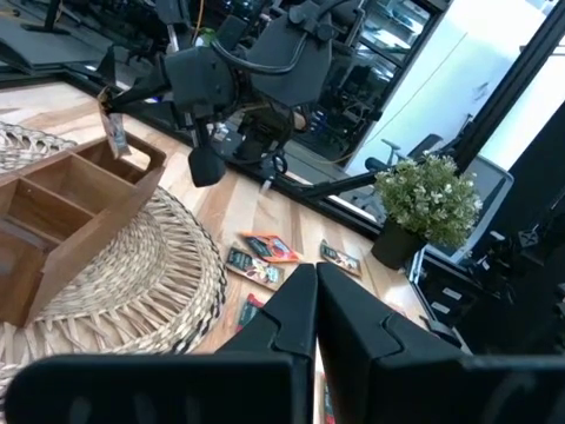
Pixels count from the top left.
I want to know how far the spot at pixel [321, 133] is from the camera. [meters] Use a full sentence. Relative to the camera, the spot at pixel [321, 133] sits at a depth of 4.39 meters.
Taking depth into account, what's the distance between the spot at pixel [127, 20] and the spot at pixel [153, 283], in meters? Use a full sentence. The straight-line distance between the spot at pixel [127, 20] and the spot at pixel [153, 283] is 4.35 meters.
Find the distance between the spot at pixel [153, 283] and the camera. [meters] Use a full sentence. The spot at pixel [153, 283] appears at a camera distance of 0.35 meters.
